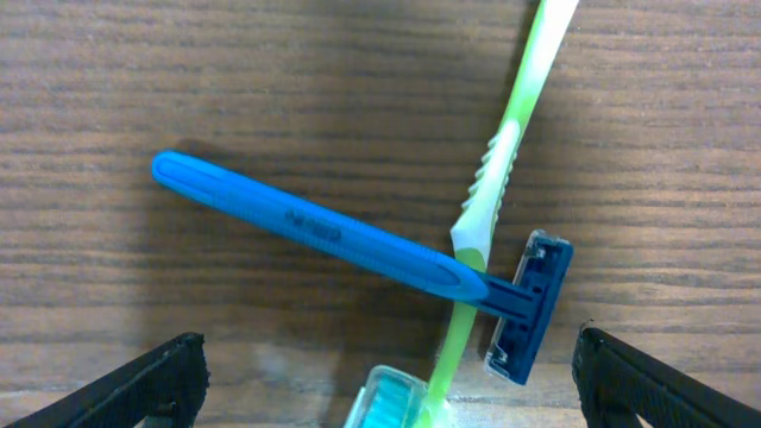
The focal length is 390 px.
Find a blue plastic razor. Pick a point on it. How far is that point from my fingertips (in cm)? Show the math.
Where the fingertips would meet: pixel (380, 351), depth ≈ 9.5 cm
Blue plastic razor: pixel (521, 302), depth ≈ 10.4 cm
Forward = object depth - fingertip depth = 10.4 - 9.5 = 0.9 cm
Right of the fingertips ≈ 3.8 cm
Down from the fingertips ≈ -1.0 cm
Total distance = √(forward² + right² + down²) = √(0.9² + 3.8² + (-1.0)²) = 4.0 cm
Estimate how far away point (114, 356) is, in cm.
10.6
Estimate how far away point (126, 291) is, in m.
0.107
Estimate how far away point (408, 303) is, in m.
0.113
